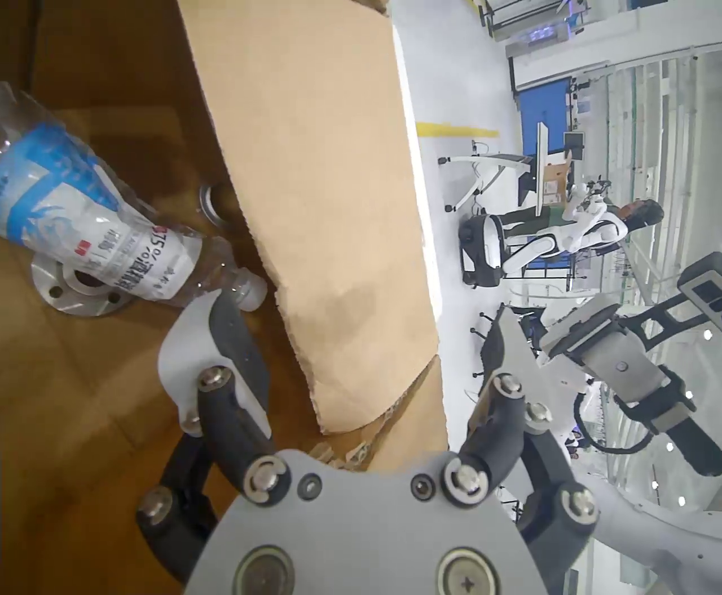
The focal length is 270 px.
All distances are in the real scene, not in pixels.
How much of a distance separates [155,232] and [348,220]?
0.106m

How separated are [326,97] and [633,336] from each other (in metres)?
0.280

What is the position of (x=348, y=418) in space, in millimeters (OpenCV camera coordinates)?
(-11, 70, 154)

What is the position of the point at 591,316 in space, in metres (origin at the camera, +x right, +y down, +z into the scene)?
(0.167, 0.014, 0.196)

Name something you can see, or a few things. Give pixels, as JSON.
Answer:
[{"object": "round metal flange", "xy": [61, 289]}, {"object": "clear plastic bottle", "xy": [96, 224]}]

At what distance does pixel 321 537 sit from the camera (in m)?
0.051

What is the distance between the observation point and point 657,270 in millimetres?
4288

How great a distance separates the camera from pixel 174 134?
19.5 cm

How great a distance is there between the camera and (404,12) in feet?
6.055

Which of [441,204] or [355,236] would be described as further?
[441,204]

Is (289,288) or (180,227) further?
(180,227)

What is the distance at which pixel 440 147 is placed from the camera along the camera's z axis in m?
2.301

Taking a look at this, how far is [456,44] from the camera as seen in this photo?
2562 mm

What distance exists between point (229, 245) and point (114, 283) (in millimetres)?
71

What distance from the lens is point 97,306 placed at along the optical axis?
165 millimetres

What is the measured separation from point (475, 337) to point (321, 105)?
10.866ft

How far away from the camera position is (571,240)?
6.934ft

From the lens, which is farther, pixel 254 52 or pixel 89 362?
pixel 89 362
